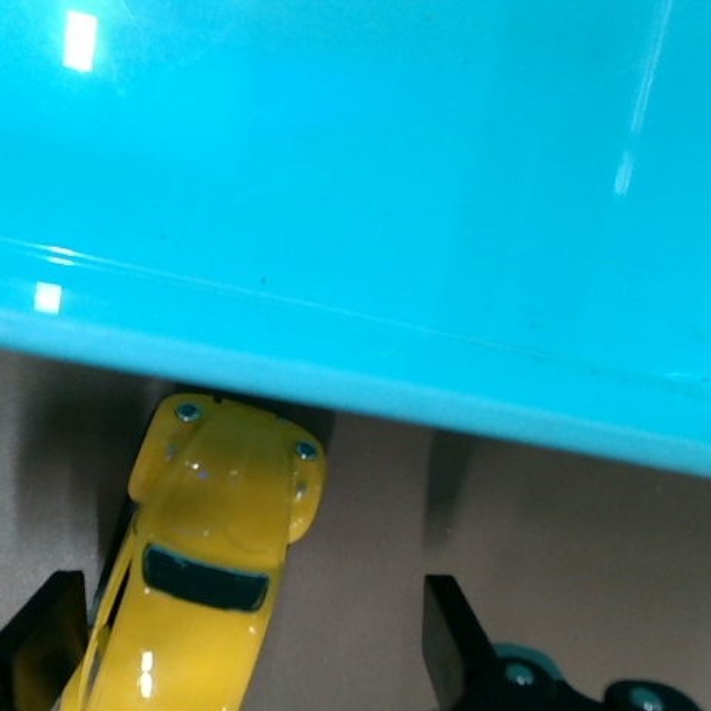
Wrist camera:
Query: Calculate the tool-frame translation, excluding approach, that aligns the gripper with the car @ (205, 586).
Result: 11 millimeters left / 12 millimeters up
